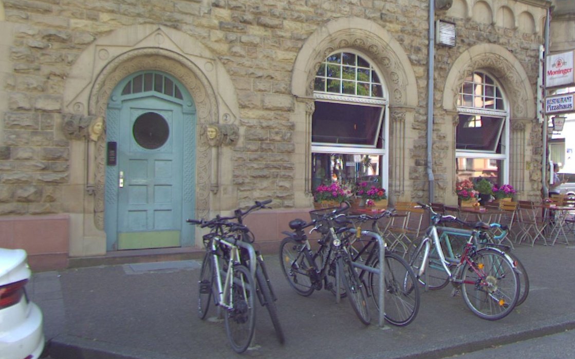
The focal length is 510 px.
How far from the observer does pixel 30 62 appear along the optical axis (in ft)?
23.1

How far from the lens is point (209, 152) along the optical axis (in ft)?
27.0

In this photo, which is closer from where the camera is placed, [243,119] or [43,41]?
[43,41]

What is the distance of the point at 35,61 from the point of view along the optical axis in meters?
7.09

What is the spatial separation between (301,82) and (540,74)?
6.23 meters

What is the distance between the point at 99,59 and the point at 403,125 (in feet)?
18.4

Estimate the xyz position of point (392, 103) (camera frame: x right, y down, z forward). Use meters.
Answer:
(2.06, -1.44, 9.78)

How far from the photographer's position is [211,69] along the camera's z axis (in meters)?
8.18

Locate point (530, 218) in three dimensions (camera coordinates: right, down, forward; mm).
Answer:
(4936, 768, 10046)

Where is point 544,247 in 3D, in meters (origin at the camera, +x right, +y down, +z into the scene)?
(4.87, 1.23, 9.34)

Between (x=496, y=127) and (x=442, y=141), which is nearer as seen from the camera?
(x=442, y=141)

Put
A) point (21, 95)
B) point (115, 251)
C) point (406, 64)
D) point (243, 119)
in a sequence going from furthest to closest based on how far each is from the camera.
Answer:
point (406, 64) → point (243, 119) → point (115, 251) → point (21, 95)

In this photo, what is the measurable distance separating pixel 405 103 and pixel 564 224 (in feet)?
21.1

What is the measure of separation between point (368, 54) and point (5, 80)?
6119 millimetres

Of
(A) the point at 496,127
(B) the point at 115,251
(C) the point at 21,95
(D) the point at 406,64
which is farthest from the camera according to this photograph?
(A) the point at 496,127

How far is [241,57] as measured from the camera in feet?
27.5

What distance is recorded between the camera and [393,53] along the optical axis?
9738 millimetres

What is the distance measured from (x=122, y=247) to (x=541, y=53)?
9.82 m

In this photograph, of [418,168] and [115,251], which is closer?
[115,251]

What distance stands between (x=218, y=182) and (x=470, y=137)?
827 centimetres

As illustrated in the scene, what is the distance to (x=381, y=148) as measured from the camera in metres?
10.0

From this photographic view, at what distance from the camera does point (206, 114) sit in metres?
8.28

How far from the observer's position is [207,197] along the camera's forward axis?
8221 millimetres
